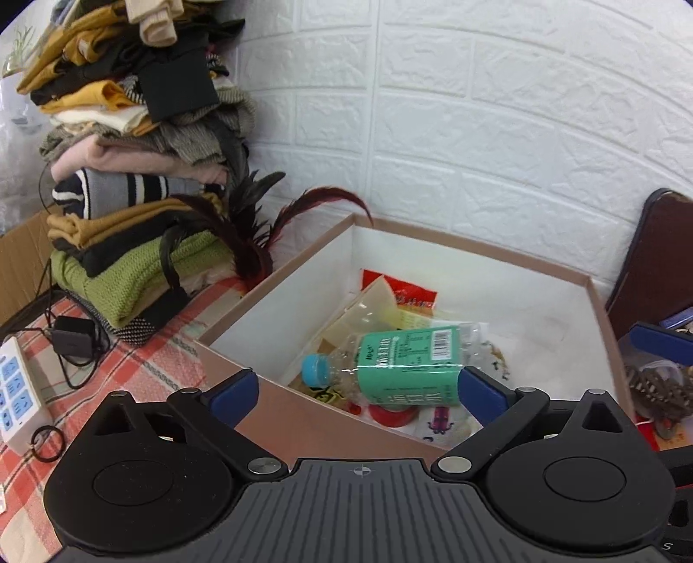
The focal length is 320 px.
* **single white-lined box (x, y):** [277, 299]
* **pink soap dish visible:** No.
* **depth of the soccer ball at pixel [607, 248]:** Not found.
